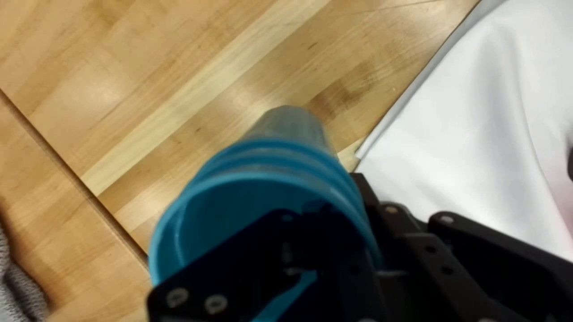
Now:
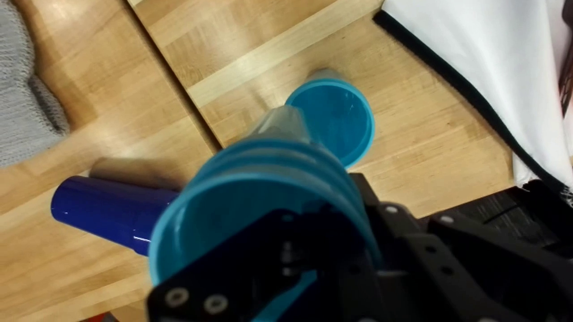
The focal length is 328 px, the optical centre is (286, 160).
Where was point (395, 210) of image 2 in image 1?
on the gripper
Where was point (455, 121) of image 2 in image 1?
hidden
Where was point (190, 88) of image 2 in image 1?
hidden
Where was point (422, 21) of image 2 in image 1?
[401, 192]
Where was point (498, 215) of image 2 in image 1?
hidden
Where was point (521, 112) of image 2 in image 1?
hidden
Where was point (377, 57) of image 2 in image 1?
hidden
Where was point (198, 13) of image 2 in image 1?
[161, 200]
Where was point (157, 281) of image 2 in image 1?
on the gripper
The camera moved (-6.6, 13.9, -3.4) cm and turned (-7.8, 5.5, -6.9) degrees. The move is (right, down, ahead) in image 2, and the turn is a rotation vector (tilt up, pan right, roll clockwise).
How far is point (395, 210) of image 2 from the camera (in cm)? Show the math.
Same point in image 1: it moves with the camera, so can't triangulate
Depth ~ 12.7 cm
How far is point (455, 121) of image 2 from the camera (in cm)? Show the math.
Same point in image 1: hidden, so can't triangulate
Depth ~ 36.9 cm
